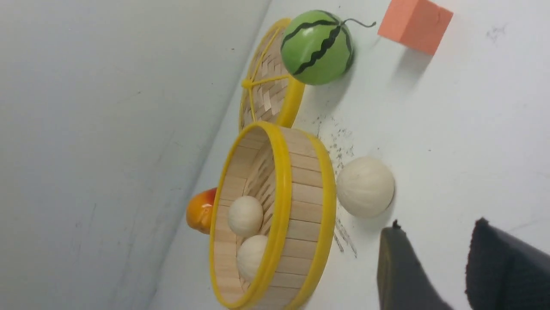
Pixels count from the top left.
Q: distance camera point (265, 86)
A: ~56.5 cm
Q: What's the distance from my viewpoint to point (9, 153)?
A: ~79.0 cm
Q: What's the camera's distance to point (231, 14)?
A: ~75.0 cm
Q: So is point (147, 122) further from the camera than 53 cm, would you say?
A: yes
